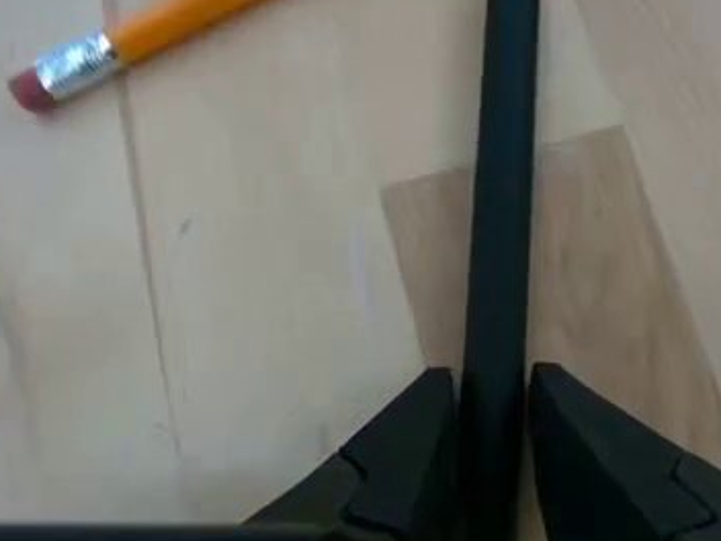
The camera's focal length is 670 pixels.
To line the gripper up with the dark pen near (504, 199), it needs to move 0.1 centimeters right.
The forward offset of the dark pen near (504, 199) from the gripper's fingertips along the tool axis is 0.9 centimeters.
